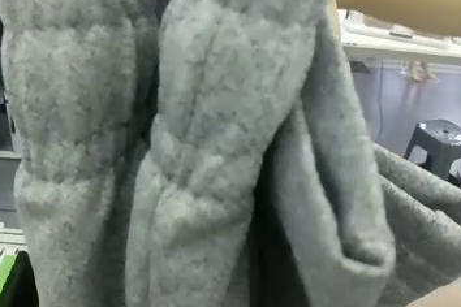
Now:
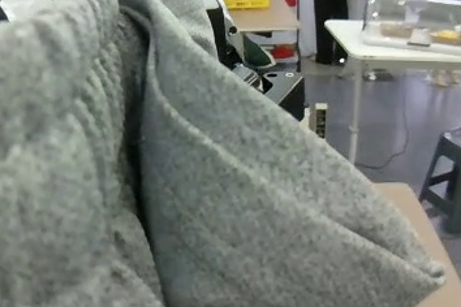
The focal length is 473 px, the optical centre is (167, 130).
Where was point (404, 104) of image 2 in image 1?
[378, 96]
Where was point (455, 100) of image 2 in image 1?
[429, 94]
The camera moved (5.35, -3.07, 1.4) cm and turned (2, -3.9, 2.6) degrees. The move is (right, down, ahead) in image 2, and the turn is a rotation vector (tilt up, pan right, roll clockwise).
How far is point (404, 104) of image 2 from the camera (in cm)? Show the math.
Same point in image 1: (378, 96)
Lens distortion: too large to triangulate
Depth ≈ 329.2 cm
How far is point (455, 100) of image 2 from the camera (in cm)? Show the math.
Same point in image 1: (429, 94)
Lens distortion: too large to triangulate
Depth ≈ 327.2 cm
